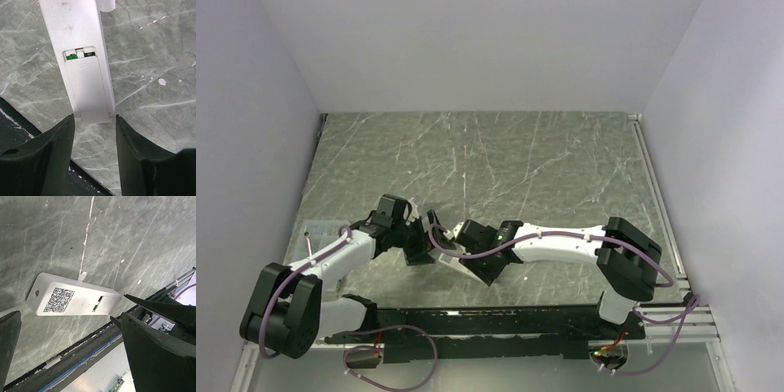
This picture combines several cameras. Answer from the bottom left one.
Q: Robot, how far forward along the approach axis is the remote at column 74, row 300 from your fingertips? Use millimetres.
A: ~29mm
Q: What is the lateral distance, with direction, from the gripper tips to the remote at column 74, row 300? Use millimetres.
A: 3mm to the right
